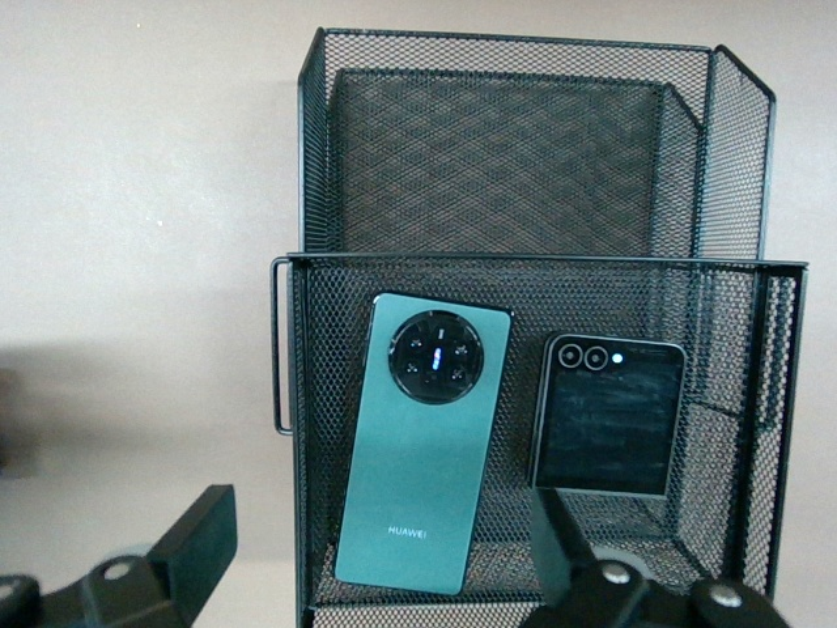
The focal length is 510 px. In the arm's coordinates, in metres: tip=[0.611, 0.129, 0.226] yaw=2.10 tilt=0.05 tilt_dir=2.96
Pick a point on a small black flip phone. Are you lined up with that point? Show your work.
Small black flip phone: at (608, 414)
Where the gripper would land: (392, 420)
Error right in the picture ≈ 0.111 m
Error up in the picture ≈ 0.000 m
Picture right, in the arm's axes = (cos(yaw), sin(yaw)) = (cos(2.10), sin(2.10)) = (-0.505, 0.863)
Picture up, in the arm's axes = (-sin(yaw), cos(yaw)) = (-0.863, -0.505)
Move = error right * picture right + error up * picture up = 0.111 * (-0.505, 0.863) + 0.000 * (-0.863, -0.505) = (-0.056, 0.096) m
New position = tip + move = (0.611, 0.129) + (-0.056, 0.096) = (0.555, 0.225) m
Distance to move = sqrt((-0.056)^2 + 0.096^2) = 0.111 m
Lined up (within 0.02 m)? 0.111 >= 0.02, so no
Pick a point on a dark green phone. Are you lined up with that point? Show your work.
Dark green phone: at (424, 445)
Where the gripper would land: (392, 420)
Error right in the picture ≈ 0.016 m
Error up in the picture ≈ -0.014 m
Picture right, in the arm's axes = (cos(yaw), sin(yaw)) = (cos(2.10), sin(2.10)) = (-0.505, 0.863)
Picture up, in the arm's axes = (-sin(yaw), cos(yaw)) = (-0.863, -0.505)
Move = error right * picture right + error up * picture up = 0.016 * (-0.505, 0.863) + (-0.014) * (-0.863, -0.505) = (0.004, 0.021) m
New position = tip + move = (0.611, 0.129) + (0.004, 0.021) = (0.615, 0.150) m
Distance to move = sqrt(0.004^2 + 0.021^2) = 0.021 m
Lined up (within 0.02 m)? 0.021 >= 0.02, so no
